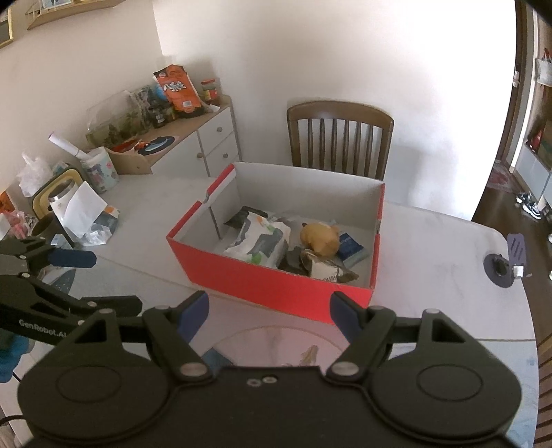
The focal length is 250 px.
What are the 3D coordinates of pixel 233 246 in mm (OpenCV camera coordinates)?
(-51, 12, 360)

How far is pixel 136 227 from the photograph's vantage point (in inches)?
20.18

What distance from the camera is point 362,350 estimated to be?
6.3cm

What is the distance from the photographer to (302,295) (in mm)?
286

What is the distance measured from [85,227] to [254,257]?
0.414 metres

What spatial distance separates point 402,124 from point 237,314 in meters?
0.943

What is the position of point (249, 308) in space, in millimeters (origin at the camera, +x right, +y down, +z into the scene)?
(-29, 99, 352)

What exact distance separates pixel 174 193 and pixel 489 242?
27.57 inches

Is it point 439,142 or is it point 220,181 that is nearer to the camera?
point 220,181

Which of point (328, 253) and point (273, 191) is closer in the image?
point (328, 253)

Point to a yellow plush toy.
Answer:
(319, 238)

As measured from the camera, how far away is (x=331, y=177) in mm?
388

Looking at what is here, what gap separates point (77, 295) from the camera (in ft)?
1.302

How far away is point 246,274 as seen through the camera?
29.6 cm

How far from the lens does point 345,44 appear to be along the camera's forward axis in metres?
0.702

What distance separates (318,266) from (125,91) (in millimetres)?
954

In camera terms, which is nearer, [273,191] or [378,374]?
[378,374]

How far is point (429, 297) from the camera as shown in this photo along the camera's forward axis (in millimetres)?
323
